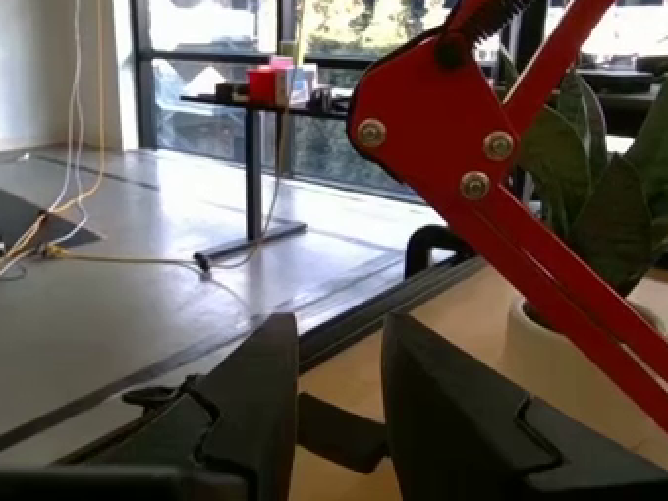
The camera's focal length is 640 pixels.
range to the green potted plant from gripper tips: 11.7 in
